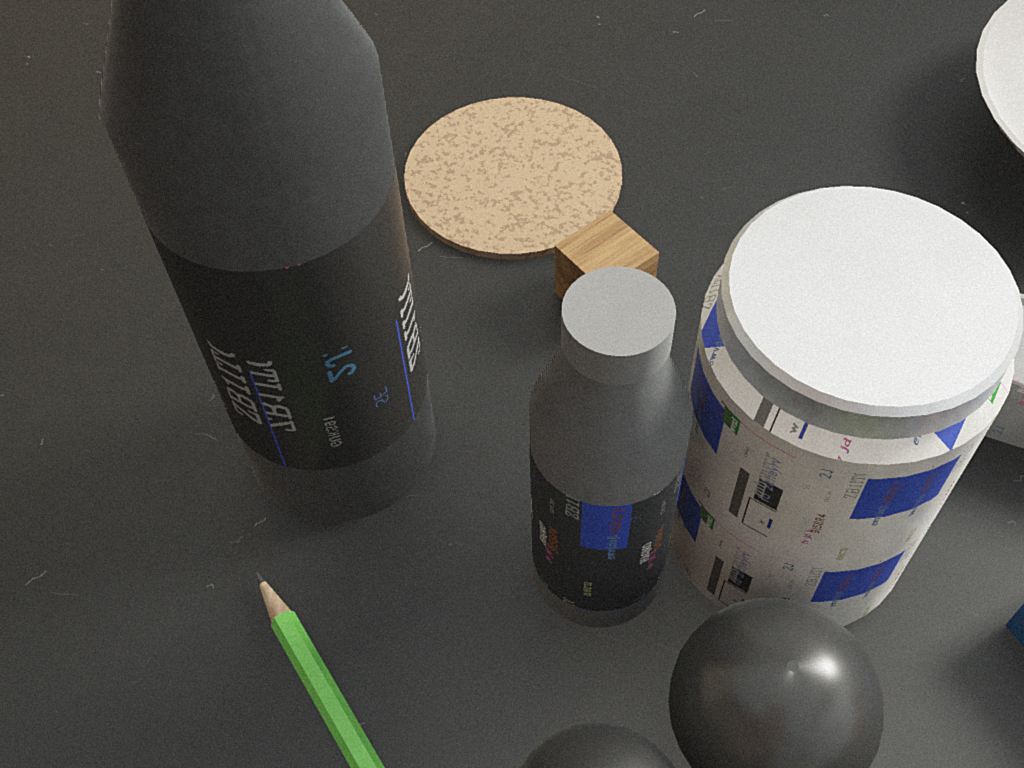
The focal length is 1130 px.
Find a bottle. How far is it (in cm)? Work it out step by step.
Pixel: (607, 449)
Edges: (529, 446), (687, 446)
Size in the image = 687 − 529 = 158 px
Physical size ≈ 4.7 cm
Depth = focal length × physical size / size in the image = 1130 × 4.7 / 158 = 33.6 cm
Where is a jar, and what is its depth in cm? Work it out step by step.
Pixel: (838, 395)
Edges: (690, 378), (985, 432)
Size in the image = √((985 − 690)² + (432 − 378)²) = 300 px
Physical size ≈ 8.4 cm
Depth = focal length × physical size / size in the image = 1130 × 8.4 / 300 = 31.6 cm
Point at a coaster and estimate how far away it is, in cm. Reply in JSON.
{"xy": [511, 177], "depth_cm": 53.6}
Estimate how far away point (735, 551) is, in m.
0.371
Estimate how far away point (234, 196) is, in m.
0.290
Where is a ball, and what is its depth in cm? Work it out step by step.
Pixel: (775, 691)
Edges: (670, 683), (879, 683)
Size in the image = 879 − 670 = 209 px
Physical size ≈ 6.3 cm
Depth = focal length × physical size / size in the image = 1130 × 6.3 / 209 = 34.1 cm
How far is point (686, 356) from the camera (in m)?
0.479
